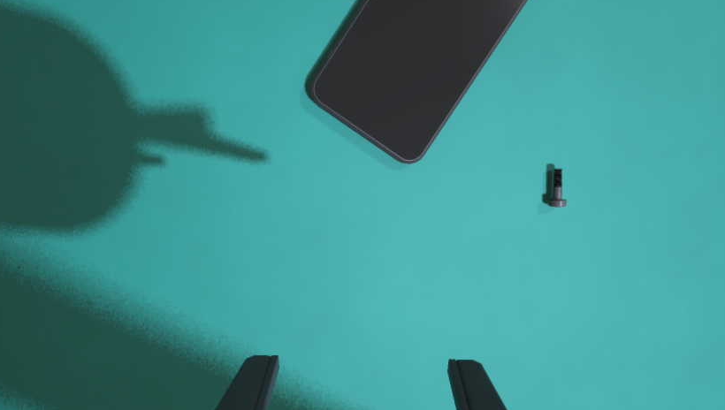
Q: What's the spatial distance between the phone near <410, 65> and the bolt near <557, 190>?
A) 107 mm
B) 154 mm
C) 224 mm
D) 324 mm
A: A)
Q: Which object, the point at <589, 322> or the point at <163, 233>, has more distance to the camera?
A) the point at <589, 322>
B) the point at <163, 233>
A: A)
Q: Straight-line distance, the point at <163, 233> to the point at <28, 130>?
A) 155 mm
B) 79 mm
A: B)
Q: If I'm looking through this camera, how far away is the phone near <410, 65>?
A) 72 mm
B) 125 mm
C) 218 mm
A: C)
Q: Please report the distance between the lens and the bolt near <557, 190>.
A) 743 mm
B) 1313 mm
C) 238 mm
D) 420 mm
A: C)
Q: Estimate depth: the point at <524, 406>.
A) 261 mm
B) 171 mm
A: A)
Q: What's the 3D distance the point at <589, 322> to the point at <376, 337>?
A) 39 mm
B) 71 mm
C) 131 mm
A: C)
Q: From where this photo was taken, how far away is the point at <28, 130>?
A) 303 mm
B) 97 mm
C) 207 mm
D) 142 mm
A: C)
